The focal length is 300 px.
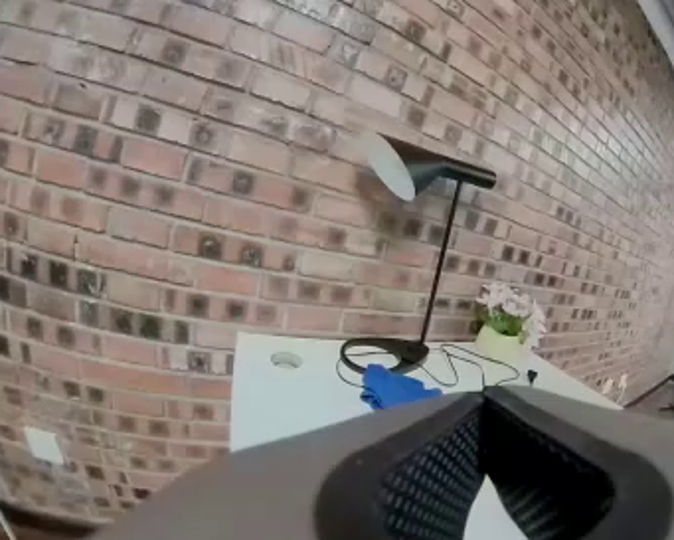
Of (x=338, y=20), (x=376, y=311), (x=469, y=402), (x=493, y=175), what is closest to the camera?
(x=469, y=402)

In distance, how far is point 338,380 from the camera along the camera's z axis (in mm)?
557

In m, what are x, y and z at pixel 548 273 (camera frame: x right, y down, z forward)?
(0.693, 0.027, 0.825)

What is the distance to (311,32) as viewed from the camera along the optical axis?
20.08 inches

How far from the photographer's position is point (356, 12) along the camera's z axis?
1.656 ft

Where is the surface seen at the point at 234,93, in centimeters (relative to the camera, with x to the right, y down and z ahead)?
(-20.8, -30.5, 52.8)

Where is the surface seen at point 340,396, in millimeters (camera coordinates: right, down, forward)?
(-3, 213, 514)

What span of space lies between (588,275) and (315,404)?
110.3cm

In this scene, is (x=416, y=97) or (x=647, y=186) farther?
(x=647, y=186)

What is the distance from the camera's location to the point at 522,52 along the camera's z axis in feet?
1.881

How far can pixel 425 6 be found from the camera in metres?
0.513

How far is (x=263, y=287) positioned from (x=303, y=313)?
9.9cm

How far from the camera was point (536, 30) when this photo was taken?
553mm

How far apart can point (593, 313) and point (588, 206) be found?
1.769 ft

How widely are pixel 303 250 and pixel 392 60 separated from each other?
438 mm

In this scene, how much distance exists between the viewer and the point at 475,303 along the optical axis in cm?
78.2

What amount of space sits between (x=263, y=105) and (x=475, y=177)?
447mm

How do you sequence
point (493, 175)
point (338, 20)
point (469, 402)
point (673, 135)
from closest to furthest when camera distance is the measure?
point (469, 402) < point (338, 20) < point (493, 175) < point (673, 135)

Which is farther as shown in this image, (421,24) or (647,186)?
(647,186)

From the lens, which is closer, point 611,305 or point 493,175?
point 493,175

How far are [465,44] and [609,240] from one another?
3.302ft

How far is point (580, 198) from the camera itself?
76.6 centimetres

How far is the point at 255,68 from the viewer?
519 mm
